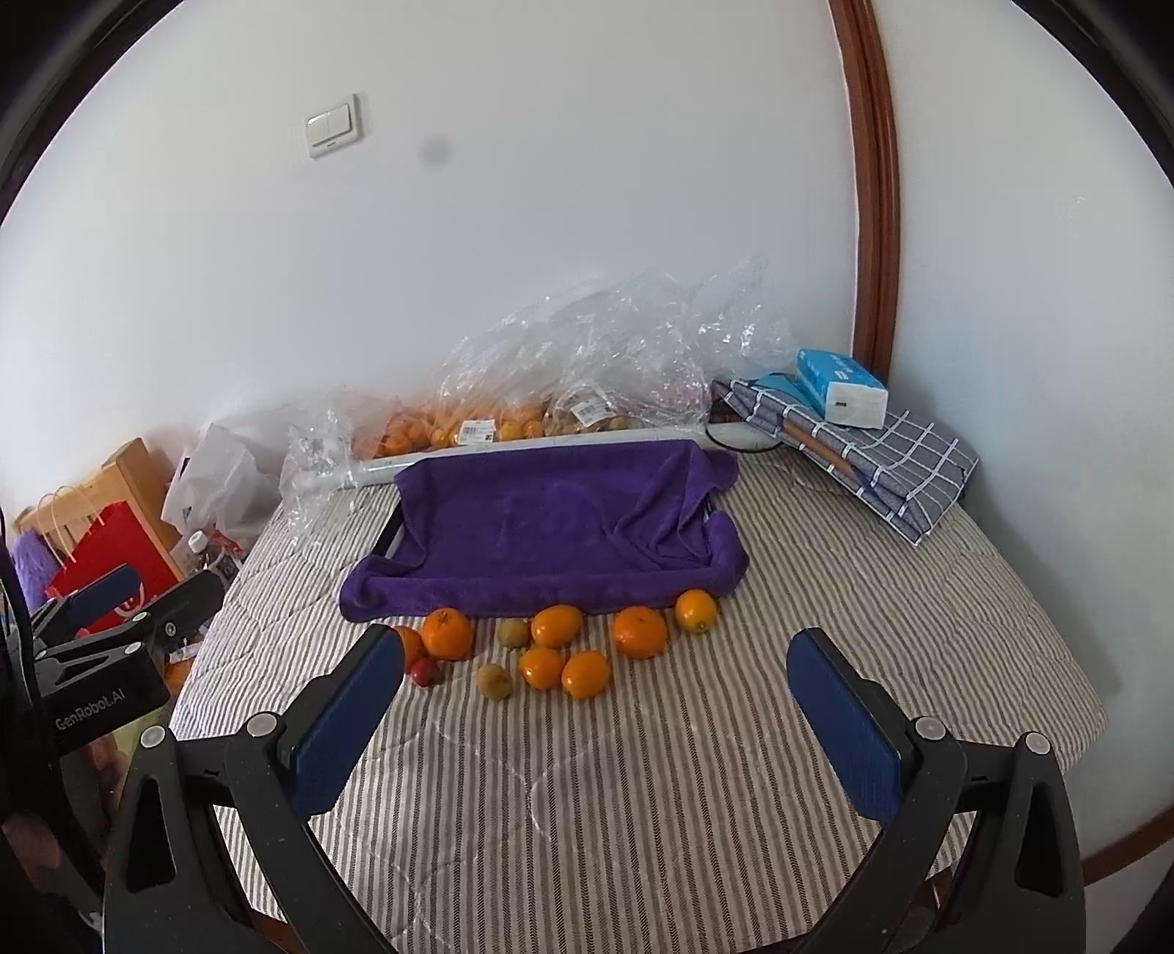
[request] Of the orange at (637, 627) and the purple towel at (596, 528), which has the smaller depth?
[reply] I'd say the orange.
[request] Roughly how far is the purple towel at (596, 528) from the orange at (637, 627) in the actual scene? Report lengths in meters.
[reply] About 0.147m, straight-line.
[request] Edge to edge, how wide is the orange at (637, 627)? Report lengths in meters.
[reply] 0.041m or so.
